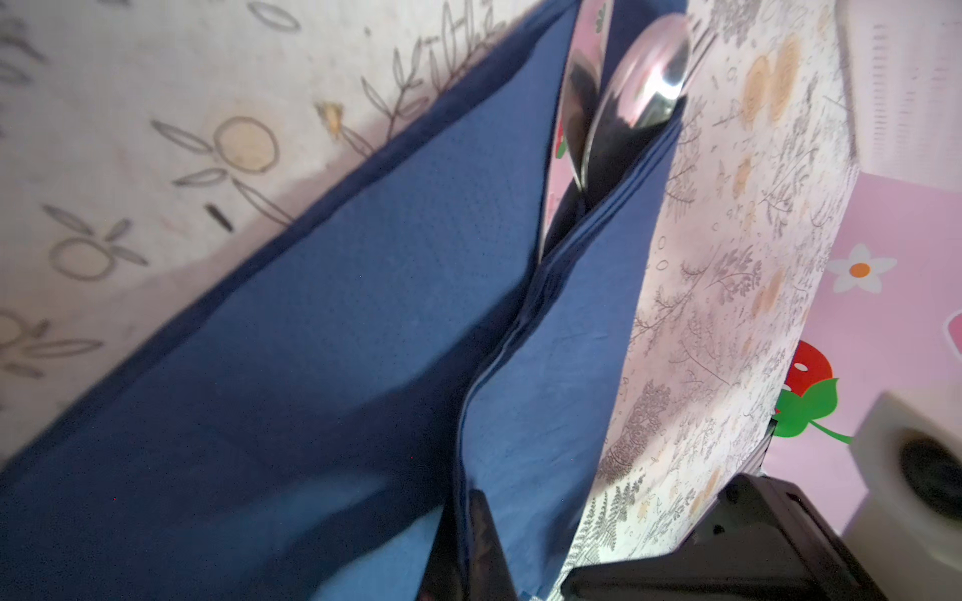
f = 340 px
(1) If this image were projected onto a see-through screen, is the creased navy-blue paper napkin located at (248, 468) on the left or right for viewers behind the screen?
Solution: right
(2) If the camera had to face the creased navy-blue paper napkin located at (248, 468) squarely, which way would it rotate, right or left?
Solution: left
